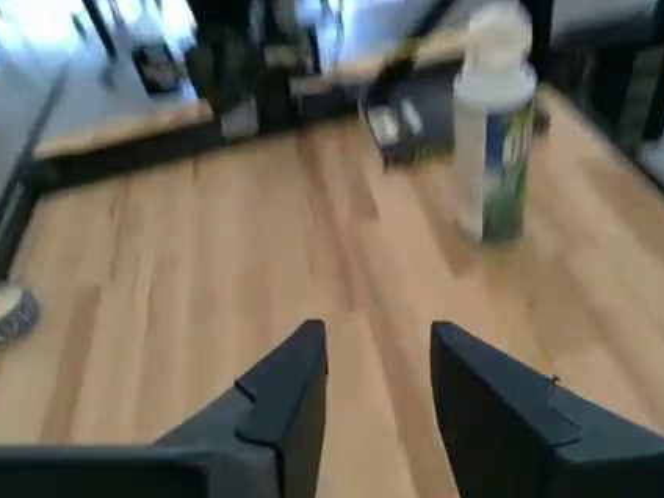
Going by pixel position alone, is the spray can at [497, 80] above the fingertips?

Yes.

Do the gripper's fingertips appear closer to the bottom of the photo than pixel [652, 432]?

No.

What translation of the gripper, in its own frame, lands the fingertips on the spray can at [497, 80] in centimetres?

Right 11.2 cm, up 5.2 cm, forward 31.5 cm.

